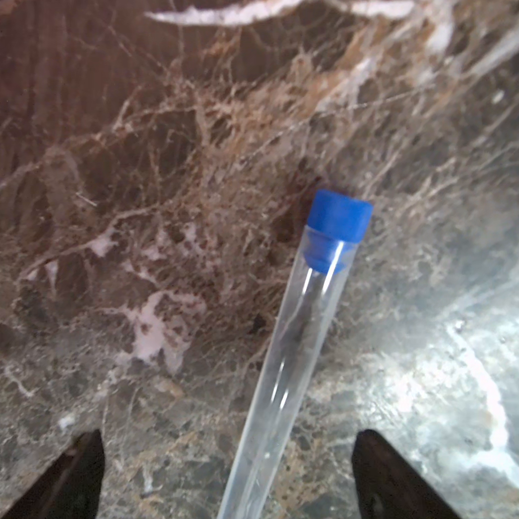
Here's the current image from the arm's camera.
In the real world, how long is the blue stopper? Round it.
I'd say 2 centimetres.
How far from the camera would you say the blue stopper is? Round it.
Estimated at 9 centimetres.
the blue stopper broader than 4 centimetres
No.
